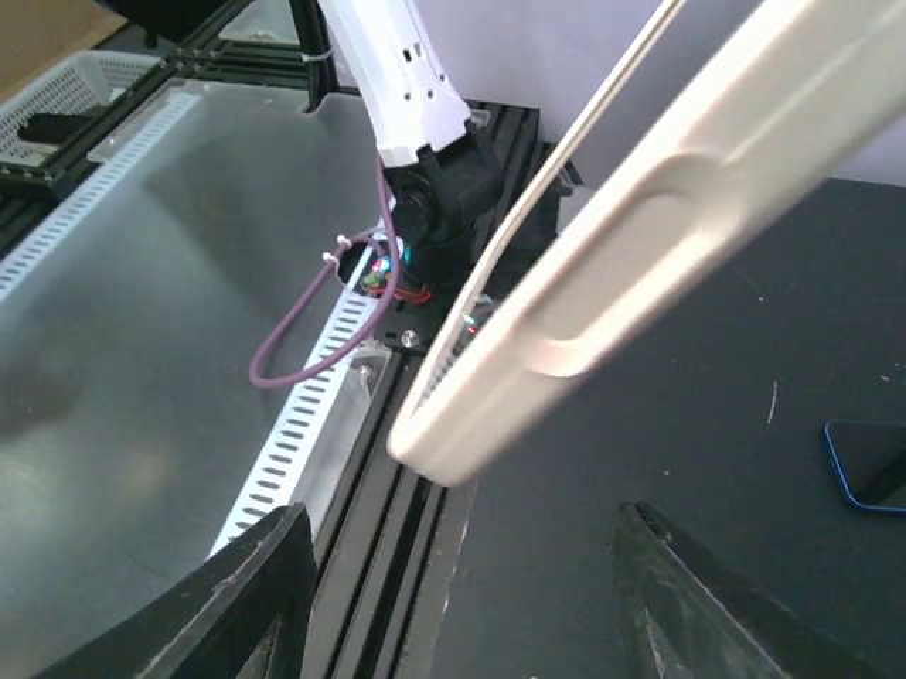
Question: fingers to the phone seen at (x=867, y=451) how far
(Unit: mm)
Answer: 448

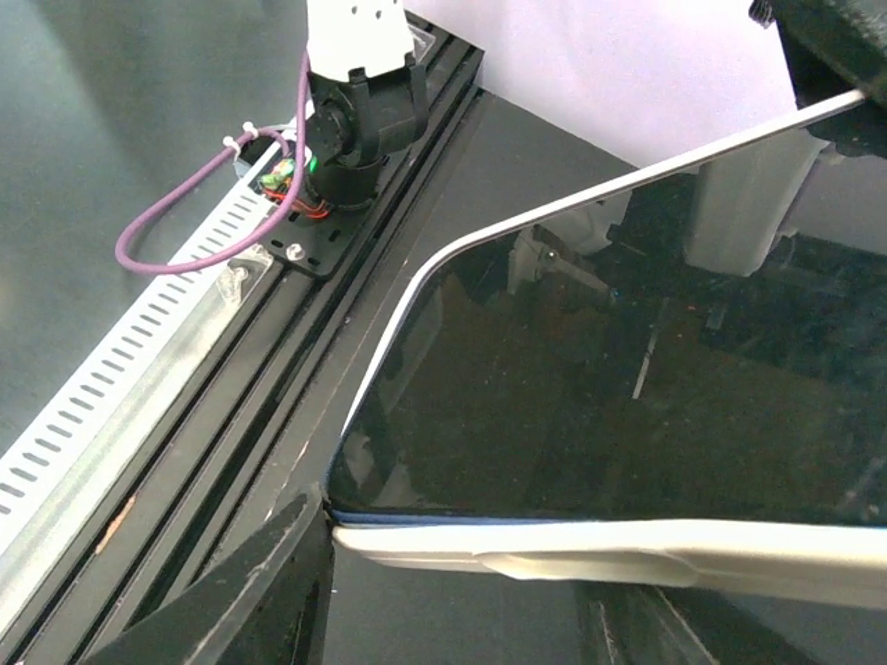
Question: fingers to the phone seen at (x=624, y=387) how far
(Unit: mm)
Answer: 38

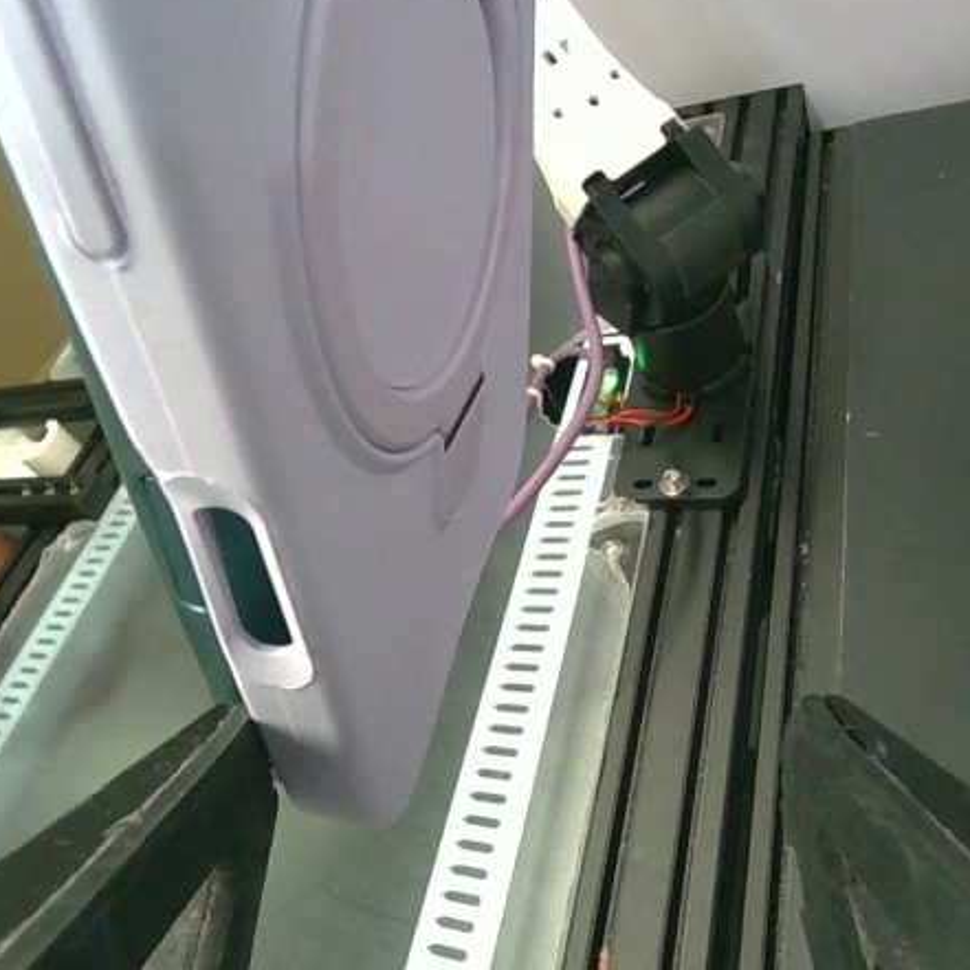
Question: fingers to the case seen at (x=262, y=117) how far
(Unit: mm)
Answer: 70

